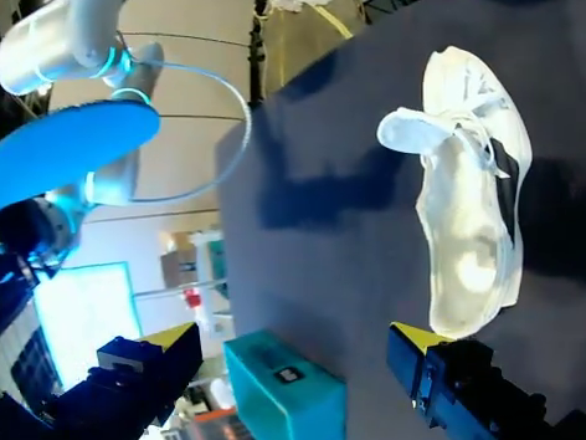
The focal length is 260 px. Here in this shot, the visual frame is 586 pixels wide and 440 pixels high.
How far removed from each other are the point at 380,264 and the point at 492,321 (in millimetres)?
188

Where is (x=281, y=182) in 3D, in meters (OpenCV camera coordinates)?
(-0.027, -0.086, 0.596)

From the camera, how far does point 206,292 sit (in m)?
1.768

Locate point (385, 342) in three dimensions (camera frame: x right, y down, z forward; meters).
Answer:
(0.148, 0.195, 0.369)

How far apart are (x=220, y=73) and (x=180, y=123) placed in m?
0.599

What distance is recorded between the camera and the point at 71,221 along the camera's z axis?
298 mm

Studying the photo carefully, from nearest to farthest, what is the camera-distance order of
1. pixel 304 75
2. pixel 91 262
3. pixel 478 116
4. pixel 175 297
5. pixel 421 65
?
pixel 478 116 < pixel 421 65 < pixel 304 75 < pixel 91 262 < pixel 175 297

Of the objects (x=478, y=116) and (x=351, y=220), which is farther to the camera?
(x=351, y=220)

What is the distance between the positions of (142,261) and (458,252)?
7.459 ft

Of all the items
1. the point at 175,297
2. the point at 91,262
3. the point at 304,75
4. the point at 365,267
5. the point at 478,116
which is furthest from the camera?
the point at 175,297

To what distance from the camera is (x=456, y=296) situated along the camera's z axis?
198mm

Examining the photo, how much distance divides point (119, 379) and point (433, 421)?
0.095 metres

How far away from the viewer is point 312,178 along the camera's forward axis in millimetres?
499

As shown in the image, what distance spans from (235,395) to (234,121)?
2.139 meters

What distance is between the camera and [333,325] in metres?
0.476

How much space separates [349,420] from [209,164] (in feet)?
6.918

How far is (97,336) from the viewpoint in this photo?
105.2cm

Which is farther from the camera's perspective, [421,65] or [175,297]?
[175,297]

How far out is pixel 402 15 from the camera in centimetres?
27.4

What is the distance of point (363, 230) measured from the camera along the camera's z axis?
0.401 meters

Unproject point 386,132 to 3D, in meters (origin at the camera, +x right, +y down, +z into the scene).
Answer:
(0.061, -0.057, 0.157)

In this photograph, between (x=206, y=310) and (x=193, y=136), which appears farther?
(x=193, y=136)

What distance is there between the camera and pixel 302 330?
569 millimetres
